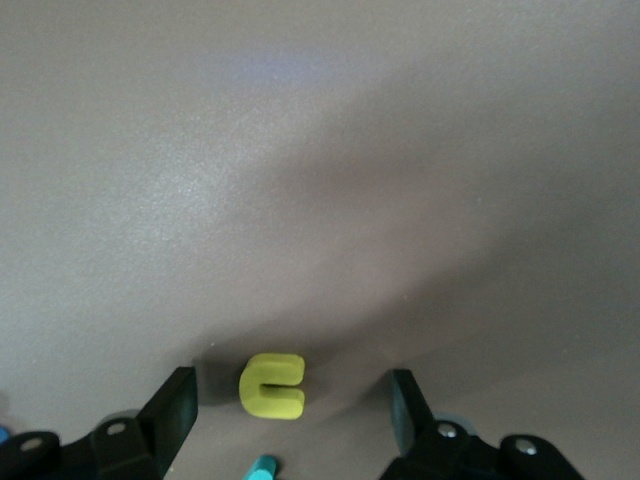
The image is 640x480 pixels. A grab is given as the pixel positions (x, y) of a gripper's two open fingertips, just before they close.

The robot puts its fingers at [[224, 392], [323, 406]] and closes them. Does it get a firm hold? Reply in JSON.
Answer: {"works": true}

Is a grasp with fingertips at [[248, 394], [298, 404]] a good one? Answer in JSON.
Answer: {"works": false, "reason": "too_narrow"}

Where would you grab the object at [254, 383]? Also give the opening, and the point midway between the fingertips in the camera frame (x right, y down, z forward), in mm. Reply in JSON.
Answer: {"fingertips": [[216, 379], [334, 385]], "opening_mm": 46, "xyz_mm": [-19, 54, 150]}

